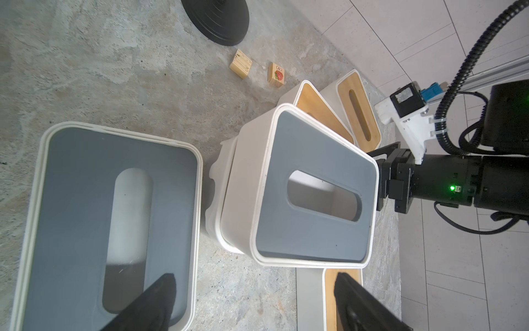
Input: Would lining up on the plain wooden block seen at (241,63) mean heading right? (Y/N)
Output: N
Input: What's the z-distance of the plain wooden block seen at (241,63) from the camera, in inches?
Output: About 11.7 inches.
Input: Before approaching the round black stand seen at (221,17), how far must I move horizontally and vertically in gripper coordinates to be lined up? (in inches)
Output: Move 2.1 inches to the left and 6.3 inches up.
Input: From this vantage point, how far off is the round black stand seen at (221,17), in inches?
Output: It's roughly 11.1 inches from the lens.
